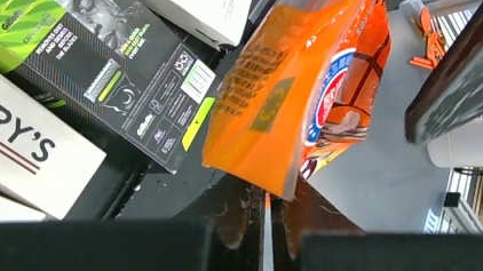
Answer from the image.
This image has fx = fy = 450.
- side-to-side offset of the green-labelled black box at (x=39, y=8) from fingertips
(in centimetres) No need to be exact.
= 16 to the left
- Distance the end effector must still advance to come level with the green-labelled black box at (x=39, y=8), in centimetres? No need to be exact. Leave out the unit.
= 15
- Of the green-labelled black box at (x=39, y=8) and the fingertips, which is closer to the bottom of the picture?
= the fingertips
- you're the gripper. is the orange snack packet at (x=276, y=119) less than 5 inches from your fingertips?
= yes
